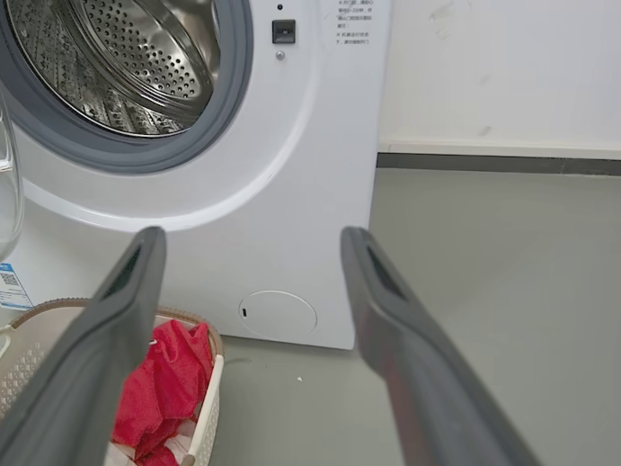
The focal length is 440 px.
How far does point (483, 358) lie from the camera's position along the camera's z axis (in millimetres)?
719

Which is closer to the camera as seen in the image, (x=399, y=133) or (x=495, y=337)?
(x=495, y=337)

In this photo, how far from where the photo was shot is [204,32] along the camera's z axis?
77.3cm

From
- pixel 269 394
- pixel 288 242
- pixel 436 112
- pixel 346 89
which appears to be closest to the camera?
pixel 346 89

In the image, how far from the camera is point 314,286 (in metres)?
0.604

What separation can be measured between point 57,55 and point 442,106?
0.815 meters

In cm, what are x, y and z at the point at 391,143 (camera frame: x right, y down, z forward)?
(19.1, -21.9, 110.8)

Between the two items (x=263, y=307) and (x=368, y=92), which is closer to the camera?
(x=368, y=92)

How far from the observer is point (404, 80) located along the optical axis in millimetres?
1020

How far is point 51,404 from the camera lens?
0.063 meters

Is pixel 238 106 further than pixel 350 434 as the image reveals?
No

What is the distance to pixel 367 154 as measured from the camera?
472 mm

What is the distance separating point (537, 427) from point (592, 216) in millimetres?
547

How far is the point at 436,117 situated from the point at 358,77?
703mm

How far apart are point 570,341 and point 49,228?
31.52 inches

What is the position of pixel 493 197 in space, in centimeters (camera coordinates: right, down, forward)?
(40.4, -8.2, 105.6)

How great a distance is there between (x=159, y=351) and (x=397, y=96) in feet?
2.558

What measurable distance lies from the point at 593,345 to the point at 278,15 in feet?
2.241

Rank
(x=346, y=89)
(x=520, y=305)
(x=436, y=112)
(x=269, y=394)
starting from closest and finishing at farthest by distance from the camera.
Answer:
(x=346, y=89) → (x=269, y=394) → (x=520, y=305) → (x=436, y=112)

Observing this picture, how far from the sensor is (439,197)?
1.058 meters

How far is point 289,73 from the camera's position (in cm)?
44.2

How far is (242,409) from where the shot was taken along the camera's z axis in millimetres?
633

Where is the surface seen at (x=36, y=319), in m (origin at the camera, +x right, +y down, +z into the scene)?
(-0.372, 0.119, 0.560)
